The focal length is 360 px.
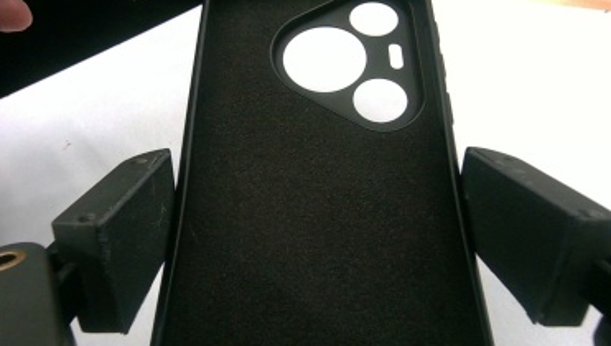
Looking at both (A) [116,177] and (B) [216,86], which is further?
(B) [216,86]

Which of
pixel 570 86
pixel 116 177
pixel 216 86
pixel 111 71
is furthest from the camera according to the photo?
pixel 111 71

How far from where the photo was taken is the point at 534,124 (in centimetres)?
21.7

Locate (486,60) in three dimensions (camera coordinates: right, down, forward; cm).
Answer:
(13.6, -8.5, 27.5)

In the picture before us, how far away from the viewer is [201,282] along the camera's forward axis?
8.1 cm

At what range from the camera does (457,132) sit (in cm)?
22.2

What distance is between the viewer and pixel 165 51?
37.3 cm

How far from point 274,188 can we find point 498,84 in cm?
22.3

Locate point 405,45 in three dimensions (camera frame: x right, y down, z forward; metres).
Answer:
(0.031, -0.040, 0.114)

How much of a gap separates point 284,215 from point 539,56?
0.881 feet

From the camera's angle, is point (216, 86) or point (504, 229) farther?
point (216, 86)

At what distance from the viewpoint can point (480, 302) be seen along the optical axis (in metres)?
0.08

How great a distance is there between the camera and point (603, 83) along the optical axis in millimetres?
235

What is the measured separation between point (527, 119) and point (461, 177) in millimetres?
164

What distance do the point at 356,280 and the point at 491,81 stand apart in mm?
226

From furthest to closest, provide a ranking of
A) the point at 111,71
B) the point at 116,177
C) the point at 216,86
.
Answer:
the point at 111,71 → the point at 216,86 → the point at 116,177

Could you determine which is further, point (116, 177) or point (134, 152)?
point (134, 152)

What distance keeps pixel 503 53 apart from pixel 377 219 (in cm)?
25.4

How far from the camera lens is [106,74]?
355 mm

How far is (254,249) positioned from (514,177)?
5.8cm

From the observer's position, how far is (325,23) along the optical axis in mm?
122

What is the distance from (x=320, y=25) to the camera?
0.398ft

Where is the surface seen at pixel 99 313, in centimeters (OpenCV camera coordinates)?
(-3.6, 2.5, 6.1)
